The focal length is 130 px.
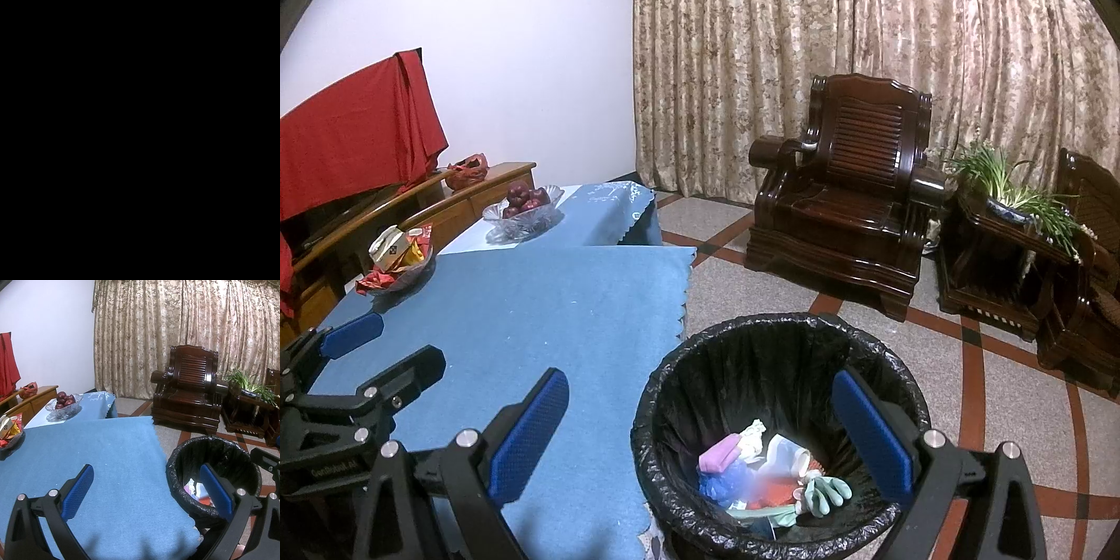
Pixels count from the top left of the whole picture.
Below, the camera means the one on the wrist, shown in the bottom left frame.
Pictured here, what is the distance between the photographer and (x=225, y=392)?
108.2 centimetres

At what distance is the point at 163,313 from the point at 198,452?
7.023 feet

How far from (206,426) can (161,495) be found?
1193 mm

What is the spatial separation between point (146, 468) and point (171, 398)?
1.123 meters

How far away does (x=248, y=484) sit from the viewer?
0.314m

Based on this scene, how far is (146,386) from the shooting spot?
2319mm

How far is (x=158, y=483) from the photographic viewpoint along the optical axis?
1.152ft

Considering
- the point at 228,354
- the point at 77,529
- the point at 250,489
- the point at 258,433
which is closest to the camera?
the point at 77,529

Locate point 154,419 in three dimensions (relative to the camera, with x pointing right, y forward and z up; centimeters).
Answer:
(17.5, 156.9, 0.9)

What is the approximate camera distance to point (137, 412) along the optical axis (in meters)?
1.896

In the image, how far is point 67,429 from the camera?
60.7 cm

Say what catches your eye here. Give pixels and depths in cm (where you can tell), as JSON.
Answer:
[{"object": "small bowl", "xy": [6, 438]}, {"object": "blue tablecloth", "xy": [95, 448], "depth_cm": 49.3}]

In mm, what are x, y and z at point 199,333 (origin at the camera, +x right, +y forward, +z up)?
(871, 1521, 1323)

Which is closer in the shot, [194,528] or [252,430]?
[194,528]

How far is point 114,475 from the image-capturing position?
1.255ft

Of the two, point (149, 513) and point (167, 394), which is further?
point (167, 394)

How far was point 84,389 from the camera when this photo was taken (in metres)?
2.390

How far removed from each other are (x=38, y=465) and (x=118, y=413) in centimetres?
153.3
